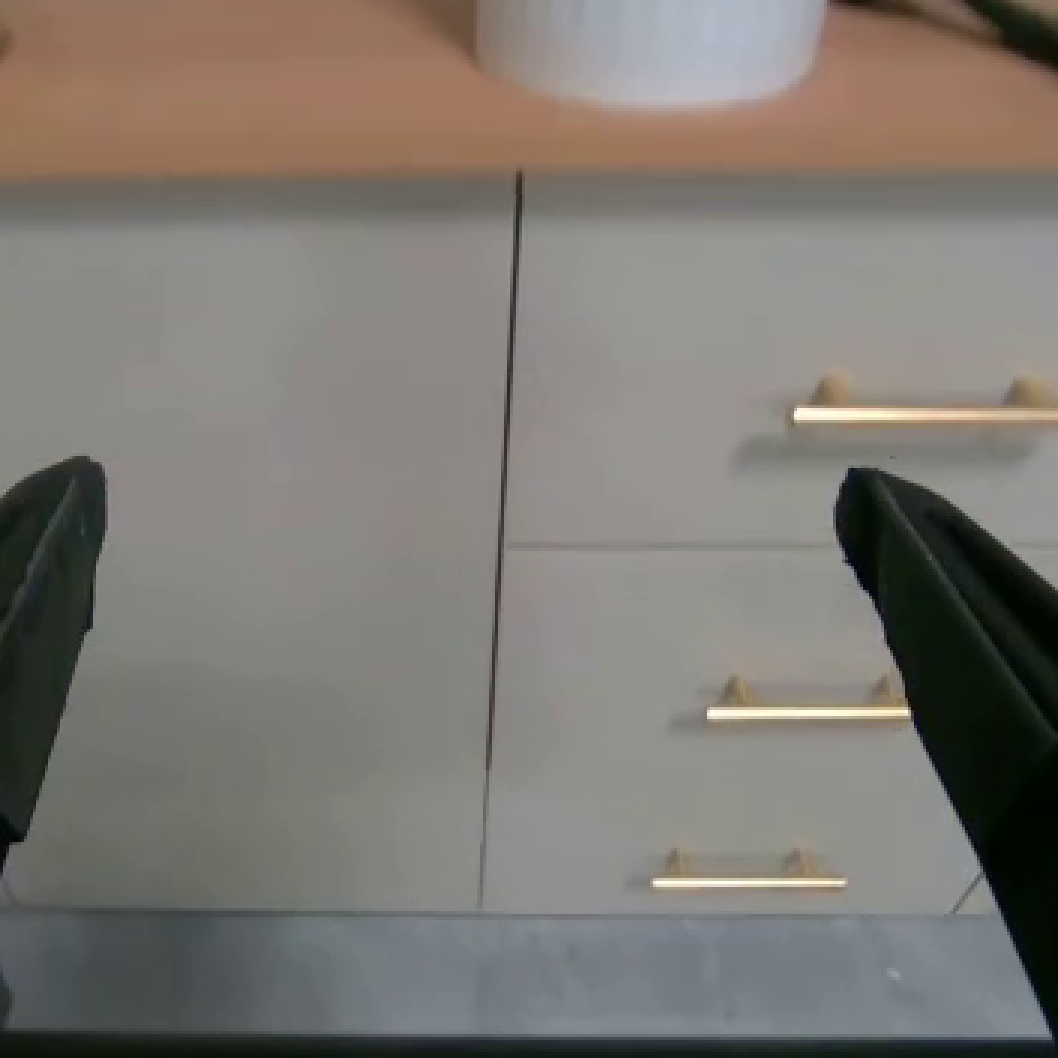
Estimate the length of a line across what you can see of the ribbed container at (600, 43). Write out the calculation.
Physical size ≈ 13.5 cm
Edges: (475, 43), (816, 43)
Size in the image = 816 - 475 = 341 px
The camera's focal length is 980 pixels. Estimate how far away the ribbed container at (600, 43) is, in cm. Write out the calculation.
Distance = focal length · physical size / size in the image = 980 · 13.5 / 341 = 38.8 cm
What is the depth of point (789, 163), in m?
0.375
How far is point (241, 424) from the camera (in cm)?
48.0
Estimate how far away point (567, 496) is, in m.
0.512
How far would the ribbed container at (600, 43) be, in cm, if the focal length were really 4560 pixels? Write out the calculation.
Distance = focal length · physical size / size in the image = 4560 · 13.5 / 341 = 180.5 cm
